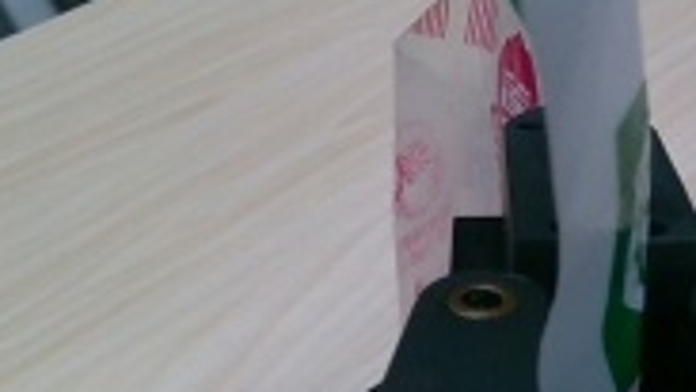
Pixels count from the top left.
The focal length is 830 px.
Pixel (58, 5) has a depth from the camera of 153.0cm.
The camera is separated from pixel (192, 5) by 47.4cm.
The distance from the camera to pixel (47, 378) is 33.8cm.
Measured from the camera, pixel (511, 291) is 7.6cm away.
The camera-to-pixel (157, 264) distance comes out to 36.4cm.
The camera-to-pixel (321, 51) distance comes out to 43.5cm.
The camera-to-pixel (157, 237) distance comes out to 37.3cm.
